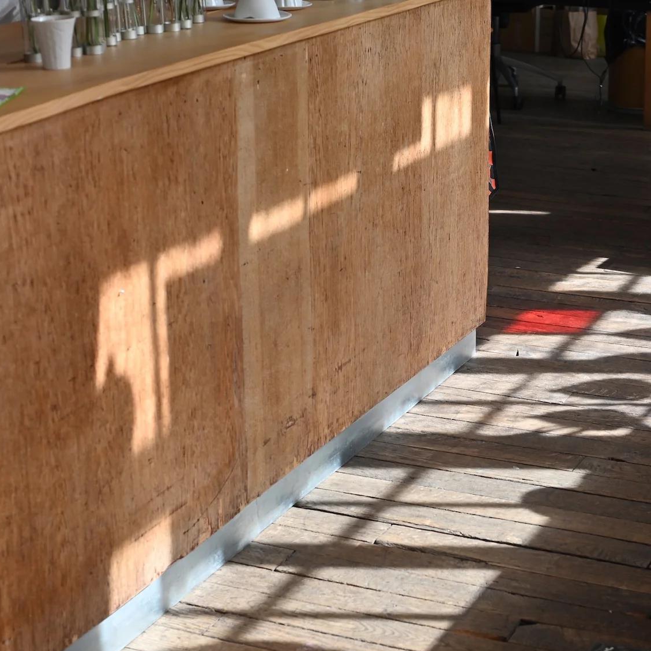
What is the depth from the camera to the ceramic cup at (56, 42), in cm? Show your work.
Edge pixels: (53, 14), (53, 70)
Actual size across the line of sight ~ 9.4 cm
Apparent size = 70 - 14 = 56 px
Focal length ~ 1350 px
Depth = focal length * actual size / apparent size = 1350 * 9.4 / 56 = 226.6 cm
